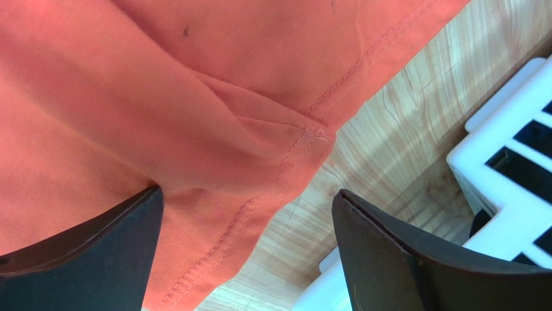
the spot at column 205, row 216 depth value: 6.4 in.
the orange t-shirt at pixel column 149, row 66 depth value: 4.5 in.
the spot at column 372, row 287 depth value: 4.1 in.
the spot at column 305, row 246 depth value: 9.1 in.
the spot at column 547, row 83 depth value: 8.1 in.
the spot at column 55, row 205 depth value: 5.0 in.
